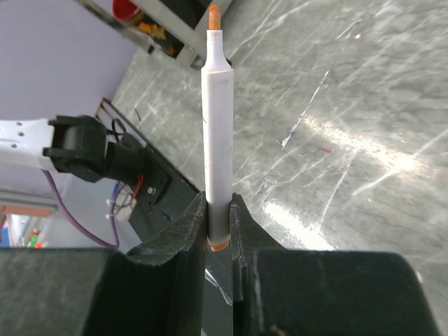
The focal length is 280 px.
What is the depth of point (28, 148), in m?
0.36
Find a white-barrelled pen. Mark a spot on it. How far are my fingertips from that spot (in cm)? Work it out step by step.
Where the fingertips would meet: at (219, 201), depth ≈ 14.9 cm
White-barrelled pen: at (217, 73), depth ≈ 9.9 cm
Forward = object depth - fingertip depth = 9.9 - 14.9 = -5.0 cm
Right of the fingertips ≈ 0.1 cm
Down from the fingertips ≈ -5.2 cm
Total distance = √(forward² + right² + down²) = √((-5.0)² + 0.1² + (-5.2)²) = 7.2 cm
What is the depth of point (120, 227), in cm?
49.9
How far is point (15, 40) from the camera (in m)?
0.55
